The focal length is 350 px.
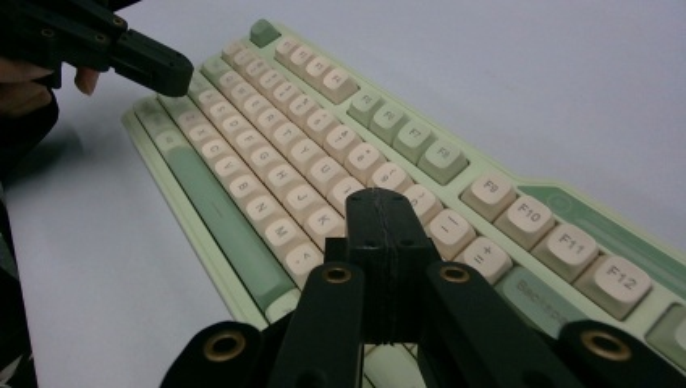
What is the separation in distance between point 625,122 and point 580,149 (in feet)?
0.124

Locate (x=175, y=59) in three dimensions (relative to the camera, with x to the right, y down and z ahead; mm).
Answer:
(-99, -80, 207)

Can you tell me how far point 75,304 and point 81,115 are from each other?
182 mm

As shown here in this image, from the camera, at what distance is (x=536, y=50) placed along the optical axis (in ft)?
0.863

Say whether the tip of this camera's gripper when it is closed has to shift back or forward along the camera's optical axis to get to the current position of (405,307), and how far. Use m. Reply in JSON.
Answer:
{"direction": "back", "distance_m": 0.037}

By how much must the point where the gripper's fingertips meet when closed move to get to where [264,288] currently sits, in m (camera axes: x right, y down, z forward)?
(-0.043, 0.035, 0.042)

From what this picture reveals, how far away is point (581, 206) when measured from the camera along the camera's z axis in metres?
0.152

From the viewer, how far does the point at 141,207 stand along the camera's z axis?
9.01 inches

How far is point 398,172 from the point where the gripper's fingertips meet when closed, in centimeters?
6.5

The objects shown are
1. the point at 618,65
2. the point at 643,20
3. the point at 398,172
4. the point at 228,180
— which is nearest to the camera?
the point at 398,172

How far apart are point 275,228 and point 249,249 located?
0.016m

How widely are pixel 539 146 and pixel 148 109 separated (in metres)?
0.258

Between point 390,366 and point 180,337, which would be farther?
point 180,337

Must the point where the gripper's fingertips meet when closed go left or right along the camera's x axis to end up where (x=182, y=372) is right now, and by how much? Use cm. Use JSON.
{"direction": "left", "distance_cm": 3.1}

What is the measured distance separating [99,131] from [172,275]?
16.3 cm

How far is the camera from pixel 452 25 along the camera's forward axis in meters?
0.299

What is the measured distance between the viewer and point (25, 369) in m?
0.286

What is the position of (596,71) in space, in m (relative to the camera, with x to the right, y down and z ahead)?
(0.176, -0.084, 0.242)

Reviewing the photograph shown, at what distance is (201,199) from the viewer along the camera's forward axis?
0.623 feet

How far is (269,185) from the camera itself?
0.190 metres

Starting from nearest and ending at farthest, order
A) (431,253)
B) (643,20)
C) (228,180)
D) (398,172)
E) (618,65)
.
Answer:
(431,253) → (398,172) → (228,180) → (618,65) → (643,20)

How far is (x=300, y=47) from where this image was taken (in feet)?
0.799

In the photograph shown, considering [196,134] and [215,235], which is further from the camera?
[196,134]

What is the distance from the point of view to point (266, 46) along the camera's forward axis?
0.269 m

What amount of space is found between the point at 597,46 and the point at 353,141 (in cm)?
21.1

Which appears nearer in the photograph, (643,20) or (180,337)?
(180,337)

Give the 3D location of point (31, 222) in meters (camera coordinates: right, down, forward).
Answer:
(-0.209, 0.019, 0.235)
